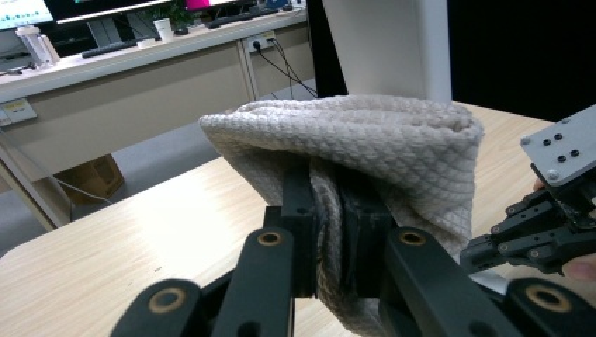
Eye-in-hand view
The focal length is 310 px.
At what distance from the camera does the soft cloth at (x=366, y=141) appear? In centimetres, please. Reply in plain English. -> From the viewpoint of this photo, the soft cloth at (x=366, y=141) is 7.8 cm away.
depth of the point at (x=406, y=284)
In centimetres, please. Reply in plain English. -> The point at (x=406, y=284) sits 6.0 cm from the camera.
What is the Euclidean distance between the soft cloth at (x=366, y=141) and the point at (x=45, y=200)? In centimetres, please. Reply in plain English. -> The 3D distance between the soft cloth at (x=366, y=141) and the point at (x=45, y=200) comes to 187.8 cm.
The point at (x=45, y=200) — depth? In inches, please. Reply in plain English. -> Measured from the camera, the point at (x=45, y=200) is 58.1 in away.
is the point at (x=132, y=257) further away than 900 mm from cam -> No.
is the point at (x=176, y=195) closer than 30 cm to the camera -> No.
